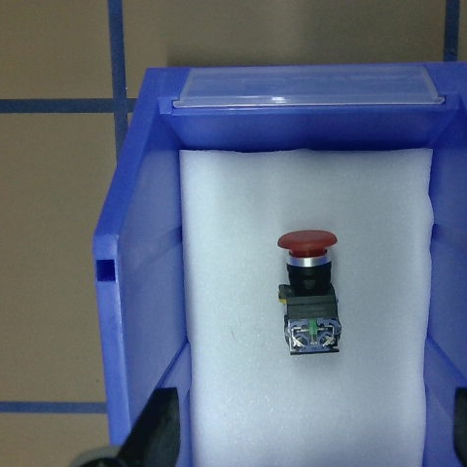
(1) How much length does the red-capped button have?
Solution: 0.035 m.
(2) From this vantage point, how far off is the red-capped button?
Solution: 0.278 m.
